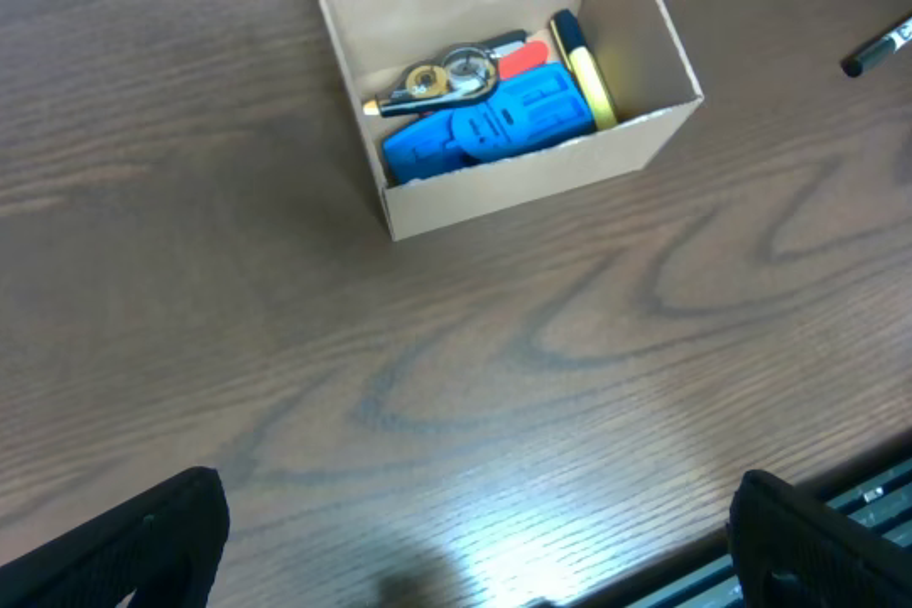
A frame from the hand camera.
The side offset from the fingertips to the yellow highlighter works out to 0.069 meters right.
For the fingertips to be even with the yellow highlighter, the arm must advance 0.373 meters.
